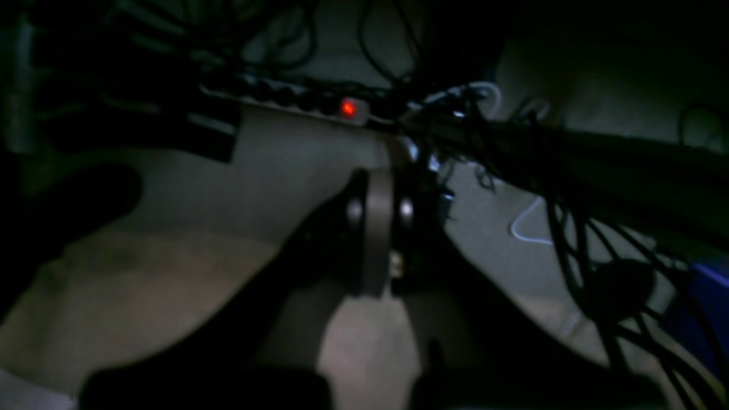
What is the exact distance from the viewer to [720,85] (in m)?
0.271

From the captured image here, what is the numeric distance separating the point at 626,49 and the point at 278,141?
31.2 centimetres

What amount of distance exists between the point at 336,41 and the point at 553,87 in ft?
0.620

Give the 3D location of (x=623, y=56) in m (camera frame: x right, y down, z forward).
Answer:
(0.216, -0.129, 0.260)

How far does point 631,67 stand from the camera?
26.3 centimetres

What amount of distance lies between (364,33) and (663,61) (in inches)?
10.24

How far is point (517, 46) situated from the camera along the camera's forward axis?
0.828 ft

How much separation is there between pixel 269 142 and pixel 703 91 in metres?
0.396

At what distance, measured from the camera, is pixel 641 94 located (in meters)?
0.271

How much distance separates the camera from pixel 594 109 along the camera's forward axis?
0.894 feet

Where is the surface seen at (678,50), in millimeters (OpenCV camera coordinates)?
(266, -137, 261)

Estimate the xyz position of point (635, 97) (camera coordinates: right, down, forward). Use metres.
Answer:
(0.235, -0.098, 0.271)

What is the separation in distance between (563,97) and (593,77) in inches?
1.14

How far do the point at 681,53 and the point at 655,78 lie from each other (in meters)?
0.029

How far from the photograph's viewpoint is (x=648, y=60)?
0.860 feet

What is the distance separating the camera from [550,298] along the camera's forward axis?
327 mm

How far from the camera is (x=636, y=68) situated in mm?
263

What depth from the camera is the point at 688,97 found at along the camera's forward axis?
27.4 centimetres
